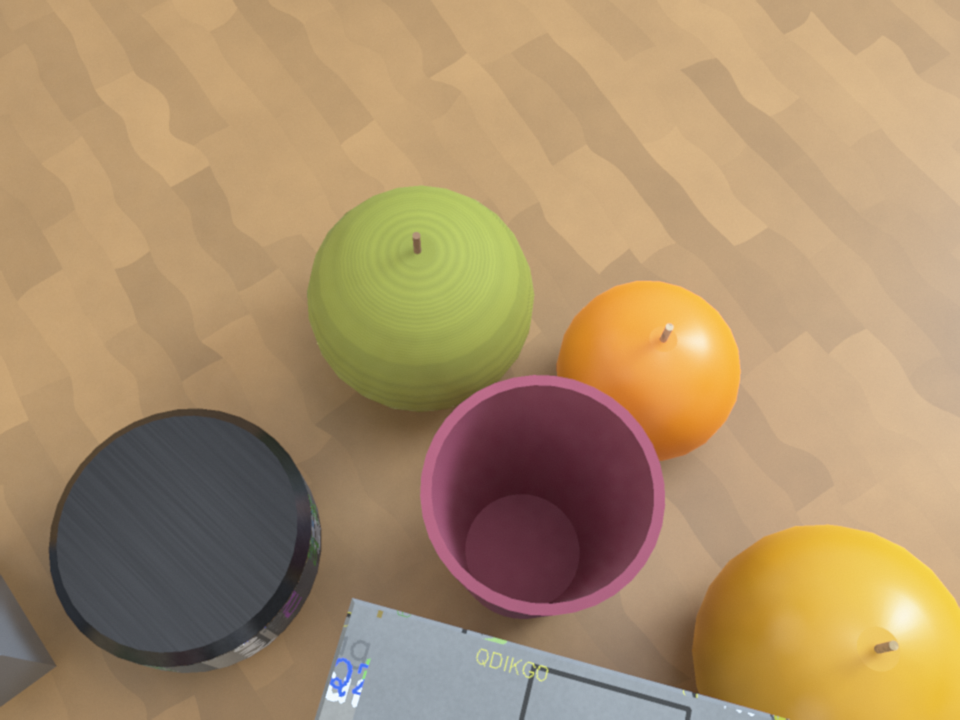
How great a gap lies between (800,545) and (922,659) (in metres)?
0.04

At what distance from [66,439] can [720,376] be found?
0.24 meters

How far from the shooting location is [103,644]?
1.008ft

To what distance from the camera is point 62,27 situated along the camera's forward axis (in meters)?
0.43

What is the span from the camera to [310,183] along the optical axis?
407mm

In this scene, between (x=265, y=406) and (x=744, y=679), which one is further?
(x=265, y=406)

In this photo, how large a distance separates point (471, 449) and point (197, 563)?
0.10m

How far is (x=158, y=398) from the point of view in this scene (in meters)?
0.37

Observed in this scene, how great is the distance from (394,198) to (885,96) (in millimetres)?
237

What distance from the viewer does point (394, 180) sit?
1.339 ft

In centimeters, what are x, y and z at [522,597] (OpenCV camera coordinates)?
(1.5, 8.3, 34.3)

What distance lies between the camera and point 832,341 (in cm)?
38.6

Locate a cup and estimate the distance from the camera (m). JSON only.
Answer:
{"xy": [542, 496], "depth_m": 0.354}

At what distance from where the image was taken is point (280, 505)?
0.32 meters

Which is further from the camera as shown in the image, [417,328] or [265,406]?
[265,406]

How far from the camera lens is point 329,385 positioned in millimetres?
374

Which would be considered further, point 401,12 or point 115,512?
point 401,12

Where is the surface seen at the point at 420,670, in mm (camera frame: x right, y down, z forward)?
(-10, 53, 167)
